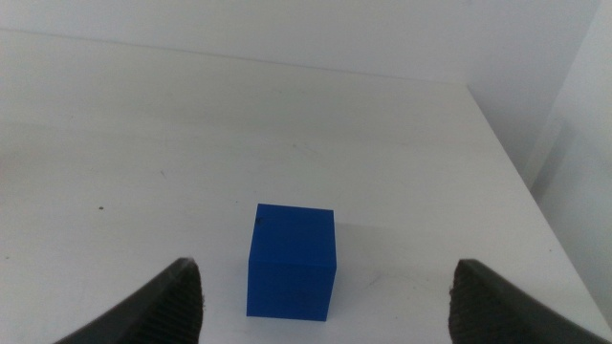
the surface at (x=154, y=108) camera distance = 474 millimeters
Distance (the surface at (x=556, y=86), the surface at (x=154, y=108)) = 553 millimeters
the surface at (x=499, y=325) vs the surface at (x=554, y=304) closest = the surface at (x=499, y=325)
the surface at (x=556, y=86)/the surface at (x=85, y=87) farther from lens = the surface at (x=556, y=86)
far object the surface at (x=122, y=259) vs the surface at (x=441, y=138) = the surface at (x=441, y=138)
